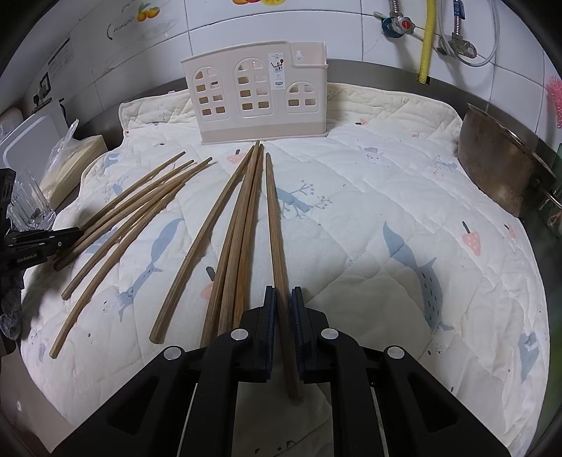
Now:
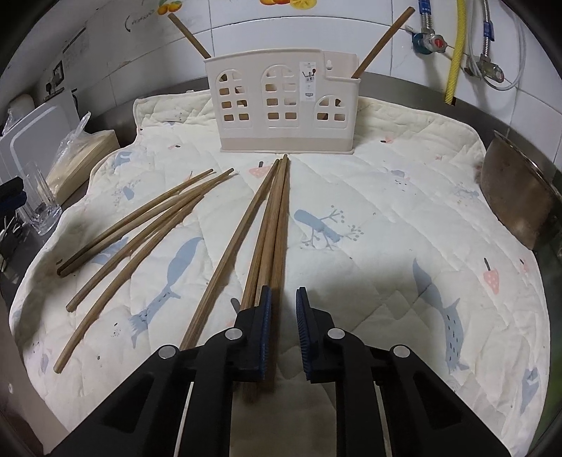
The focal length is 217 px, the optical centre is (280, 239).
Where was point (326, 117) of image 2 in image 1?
[297, 103]
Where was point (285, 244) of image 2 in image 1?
[255, 216]
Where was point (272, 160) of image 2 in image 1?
[249, 147]
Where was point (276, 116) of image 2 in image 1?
[250, 106]
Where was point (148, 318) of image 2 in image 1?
[134, 293]
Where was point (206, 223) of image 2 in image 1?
[186, 206]
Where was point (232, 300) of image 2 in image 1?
[207, 268]
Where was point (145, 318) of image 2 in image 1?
[132, 293]
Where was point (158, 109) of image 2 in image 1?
[143, 111]
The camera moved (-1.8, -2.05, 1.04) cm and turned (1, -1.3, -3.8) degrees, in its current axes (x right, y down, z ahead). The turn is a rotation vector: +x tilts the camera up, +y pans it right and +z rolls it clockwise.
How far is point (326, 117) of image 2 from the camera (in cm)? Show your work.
Match in image 1: (297, 103)
Lens distortion: too large to triangulate
Estimated depth ~ 23.7 cm
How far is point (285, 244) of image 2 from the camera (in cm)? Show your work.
Match in image 1: (255, 216)
Lens distortion: small
Corrected for the turn = (255, 216) rotated by (-1, 1.3, 3.8) degrees = (261, 218)
Disparity in y = 218 - 244 = -26 px
Pixels from centre = 218 - 239 = -21 px
Depth = (focal length * move down - pixels from centre * move ahead) / disparity = (217 * (-2.05) - (-21) * 1.04) / (-26) = (-444.85 - (-21.84)) / (-26) = -423.01 / (-26) = 16.3 cm
